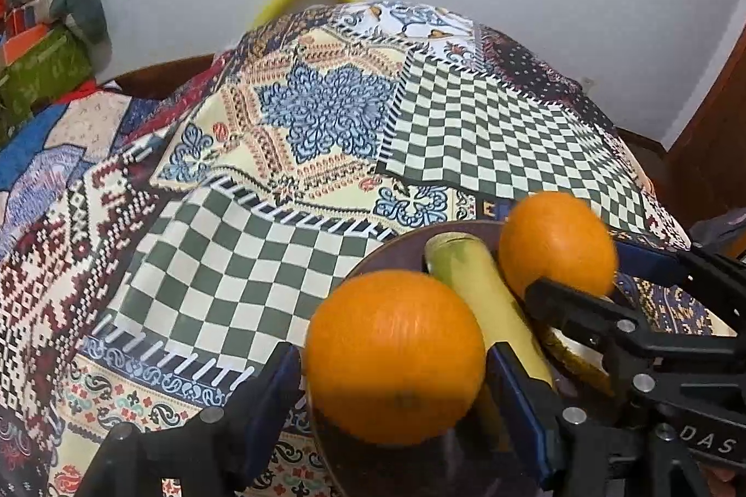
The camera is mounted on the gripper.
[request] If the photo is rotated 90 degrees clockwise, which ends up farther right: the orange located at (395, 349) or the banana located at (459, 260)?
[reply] the banana
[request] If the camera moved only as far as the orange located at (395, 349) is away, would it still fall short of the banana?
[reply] yes
